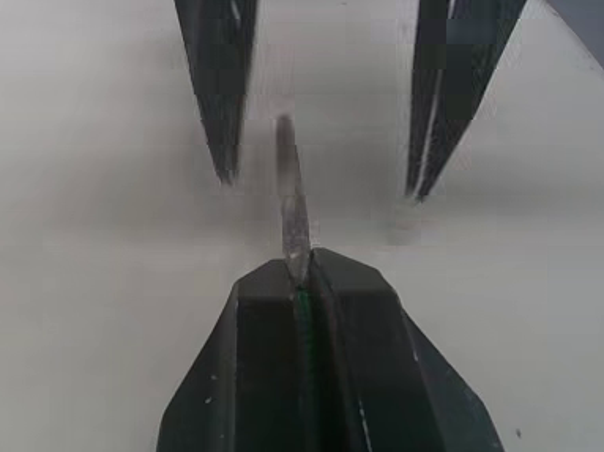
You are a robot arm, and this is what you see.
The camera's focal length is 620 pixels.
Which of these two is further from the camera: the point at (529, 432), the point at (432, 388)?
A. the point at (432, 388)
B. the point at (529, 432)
B
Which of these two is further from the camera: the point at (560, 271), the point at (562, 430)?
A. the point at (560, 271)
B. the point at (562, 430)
A
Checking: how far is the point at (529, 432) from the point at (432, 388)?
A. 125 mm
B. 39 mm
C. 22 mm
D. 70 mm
B
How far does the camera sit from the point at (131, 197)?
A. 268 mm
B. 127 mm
B
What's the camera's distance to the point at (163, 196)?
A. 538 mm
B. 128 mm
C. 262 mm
B
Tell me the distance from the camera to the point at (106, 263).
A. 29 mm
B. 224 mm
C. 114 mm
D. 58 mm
C
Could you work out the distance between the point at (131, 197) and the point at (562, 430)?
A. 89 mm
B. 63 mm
A
